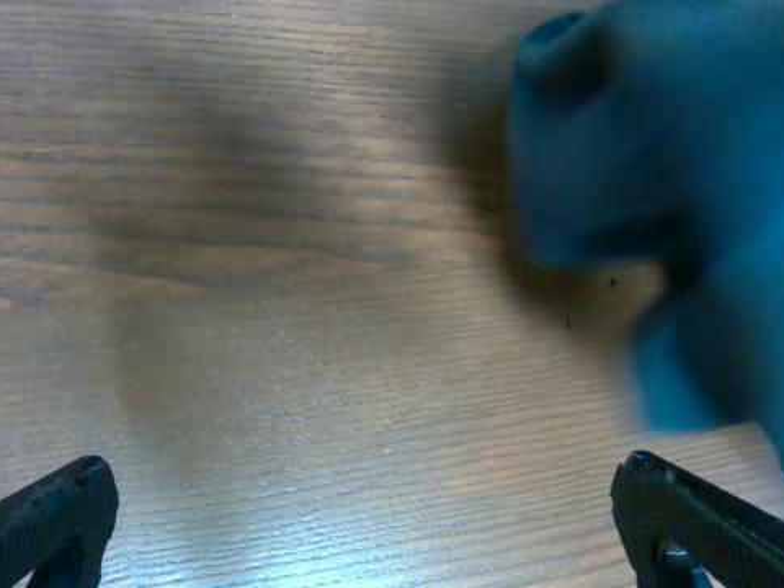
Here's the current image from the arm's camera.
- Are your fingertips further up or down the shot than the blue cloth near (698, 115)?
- down
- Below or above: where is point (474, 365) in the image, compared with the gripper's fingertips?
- above
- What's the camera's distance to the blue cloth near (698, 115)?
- 17.4 cm
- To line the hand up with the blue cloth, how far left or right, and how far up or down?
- 11.0 cm right and 4.9 cm up
